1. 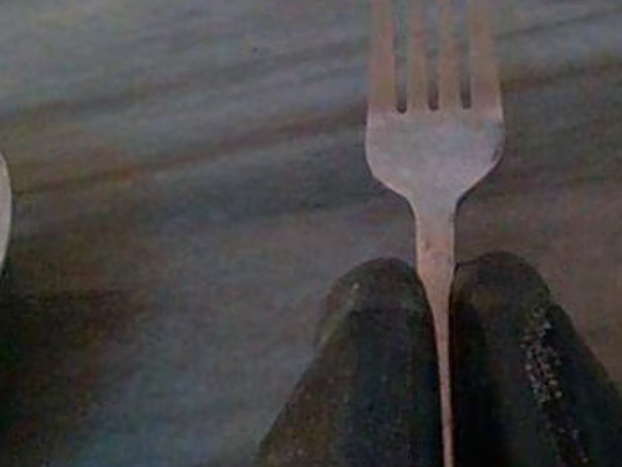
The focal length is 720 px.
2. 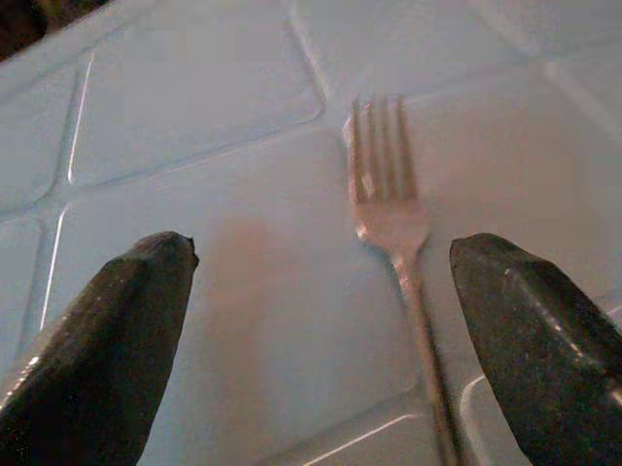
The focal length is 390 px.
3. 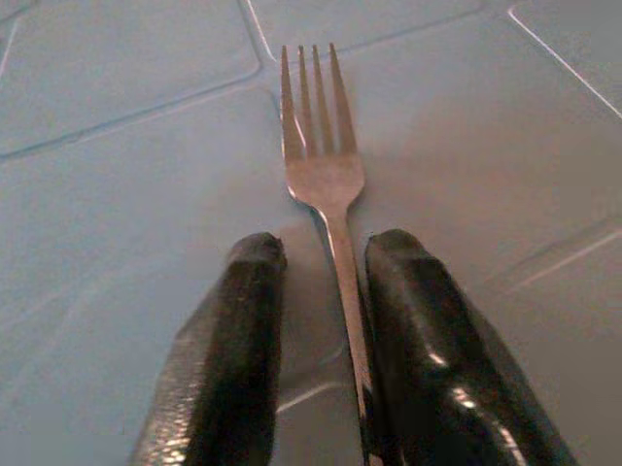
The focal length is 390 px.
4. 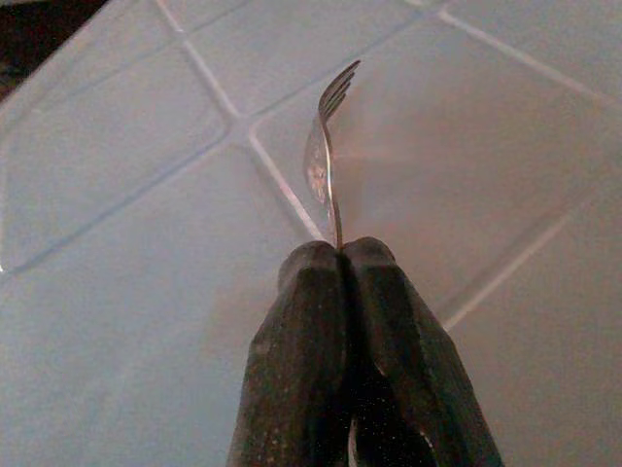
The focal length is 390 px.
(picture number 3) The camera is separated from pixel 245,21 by 16.4 centimetres.
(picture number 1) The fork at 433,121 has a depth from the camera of 13.6 centimetres.
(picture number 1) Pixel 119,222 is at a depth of 15.7 centimetres.
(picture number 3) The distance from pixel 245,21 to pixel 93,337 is 13.4 centimetres.
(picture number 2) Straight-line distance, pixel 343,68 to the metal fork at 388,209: 8.3 centimetres.
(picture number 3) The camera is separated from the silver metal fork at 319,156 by 12.0 centimetres.
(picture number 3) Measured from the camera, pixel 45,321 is 10.1 centimetres away.
